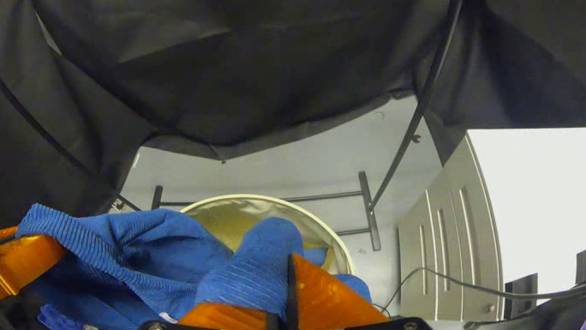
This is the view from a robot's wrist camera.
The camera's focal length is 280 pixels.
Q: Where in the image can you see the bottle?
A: I can't see the bottle here.
Q: Is there a white cabinet in this image? Yes or no?
A: Yes
Q: Ranking the spot at (242,285) and the spot at (122,52) by distance from the camera, which comes out farther?
A: The spot at (122,52) is further away.
